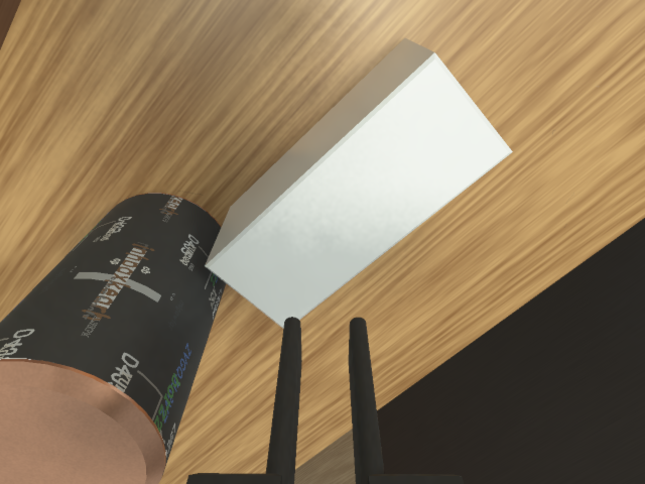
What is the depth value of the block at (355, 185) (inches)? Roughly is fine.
6 in

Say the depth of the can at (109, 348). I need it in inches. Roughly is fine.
5 in

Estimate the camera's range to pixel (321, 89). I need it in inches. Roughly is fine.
8 in

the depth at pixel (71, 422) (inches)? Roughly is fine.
5 in

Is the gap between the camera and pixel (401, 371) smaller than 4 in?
no

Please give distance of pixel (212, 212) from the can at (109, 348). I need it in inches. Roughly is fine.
4 in

